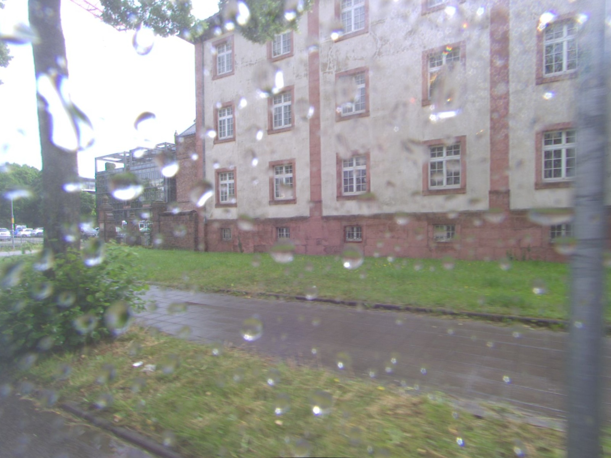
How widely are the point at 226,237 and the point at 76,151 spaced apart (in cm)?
1554

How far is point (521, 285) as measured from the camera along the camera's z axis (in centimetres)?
706

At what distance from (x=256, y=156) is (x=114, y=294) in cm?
1461

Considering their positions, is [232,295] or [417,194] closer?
[232,295]

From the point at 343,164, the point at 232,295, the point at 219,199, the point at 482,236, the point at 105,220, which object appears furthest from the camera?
the point at 105,220

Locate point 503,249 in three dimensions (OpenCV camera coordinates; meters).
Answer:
(6.86, 0.68, 12.89)

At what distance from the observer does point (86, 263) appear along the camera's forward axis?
4.52 metres

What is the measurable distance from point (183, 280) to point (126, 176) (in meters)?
79.9

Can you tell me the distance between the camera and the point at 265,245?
1865 centimetres

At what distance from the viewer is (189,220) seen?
2149 centimetres

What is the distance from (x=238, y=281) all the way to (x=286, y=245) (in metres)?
9.42

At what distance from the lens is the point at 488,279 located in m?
7.36

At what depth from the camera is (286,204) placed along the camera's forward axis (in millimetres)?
17999

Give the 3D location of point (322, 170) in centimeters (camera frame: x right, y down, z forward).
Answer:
(78, -251, 1685)

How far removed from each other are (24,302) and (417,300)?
17.5 ft

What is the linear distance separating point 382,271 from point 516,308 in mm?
4217

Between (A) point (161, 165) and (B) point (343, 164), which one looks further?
(A) point (161, 165)

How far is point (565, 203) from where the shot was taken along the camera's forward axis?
1194 centimetres

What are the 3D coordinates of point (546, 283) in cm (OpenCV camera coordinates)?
(465, 100, 714)

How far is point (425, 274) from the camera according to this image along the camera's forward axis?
8.62 meters

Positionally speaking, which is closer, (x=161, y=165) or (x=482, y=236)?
(x=482, y=236)

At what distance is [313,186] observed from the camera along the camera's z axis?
17.1m

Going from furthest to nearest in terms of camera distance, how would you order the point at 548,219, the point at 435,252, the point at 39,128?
the point at 435,252
the point at 548,219
the point at 39,128
